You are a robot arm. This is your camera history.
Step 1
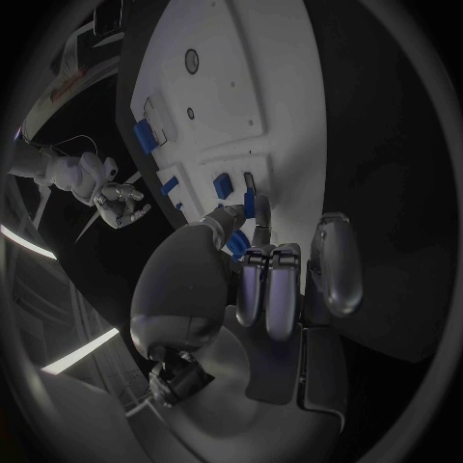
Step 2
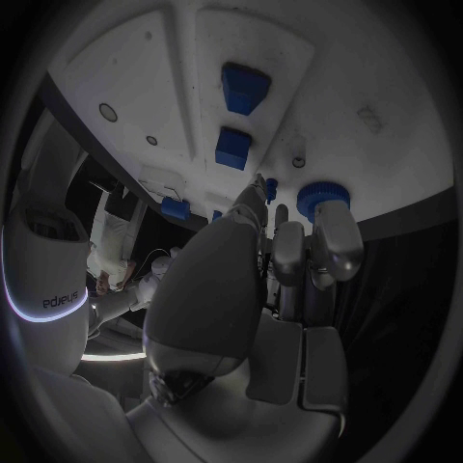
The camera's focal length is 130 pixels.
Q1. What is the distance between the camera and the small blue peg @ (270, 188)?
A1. ~5.1 inches.

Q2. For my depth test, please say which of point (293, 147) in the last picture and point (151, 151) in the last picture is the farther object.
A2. Point (151, 151) in the last picture.

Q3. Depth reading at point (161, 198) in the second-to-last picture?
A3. ~20.1 inches.

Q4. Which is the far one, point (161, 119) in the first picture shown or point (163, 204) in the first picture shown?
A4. Point (163, 204) in the first picture shown.

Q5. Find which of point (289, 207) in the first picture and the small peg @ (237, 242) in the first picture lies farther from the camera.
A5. The small peg @ (237, 242) in the first picture.

